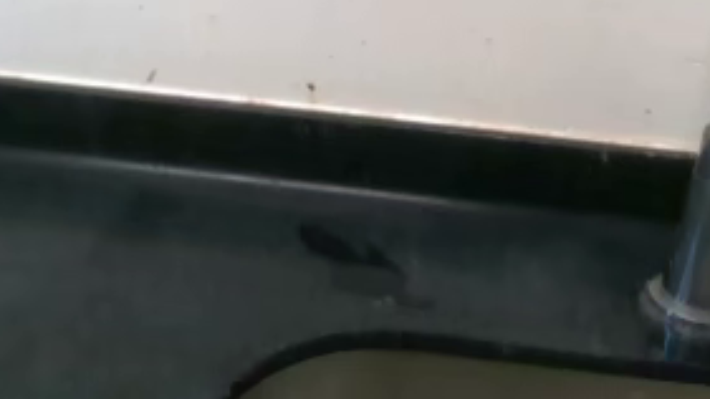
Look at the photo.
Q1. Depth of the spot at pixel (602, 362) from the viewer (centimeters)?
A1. 39.2 centimeters.

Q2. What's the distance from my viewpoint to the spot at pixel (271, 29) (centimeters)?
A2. 50.6 centimeters.

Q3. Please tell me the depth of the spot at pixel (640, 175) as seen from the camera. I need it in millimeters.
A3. 499 millimeters.

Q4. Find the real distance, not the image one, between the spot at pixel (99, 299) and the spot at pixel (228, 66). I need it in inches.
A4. 7.4 inches.

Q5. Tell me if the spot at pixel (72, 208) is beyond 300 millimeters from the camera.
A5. Yes.

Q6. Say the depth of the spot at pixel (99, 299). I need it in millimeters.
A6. 390 millimeters.

